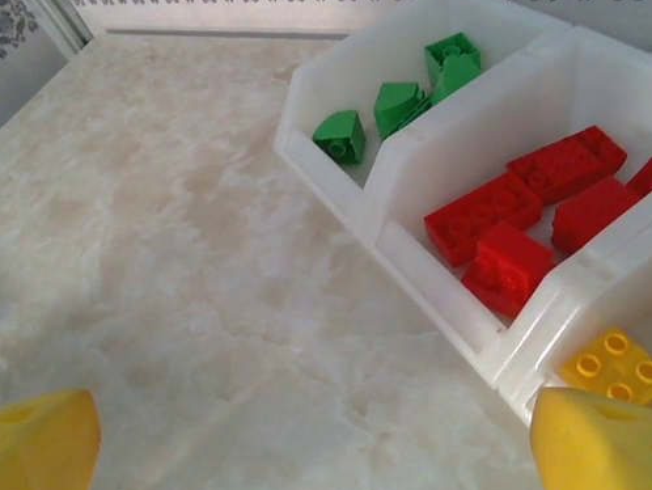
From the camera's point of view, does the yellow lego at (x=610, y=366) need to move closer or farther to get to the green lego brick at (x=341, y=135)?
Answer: farther
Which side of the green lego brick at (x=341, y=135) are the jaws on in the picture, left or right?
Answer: left
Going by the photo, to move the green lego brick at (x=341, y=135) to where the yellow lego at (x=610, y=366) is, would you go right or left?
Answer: right
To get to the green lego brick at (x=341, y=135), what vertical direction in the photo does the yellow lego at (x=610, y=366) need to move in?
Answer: up
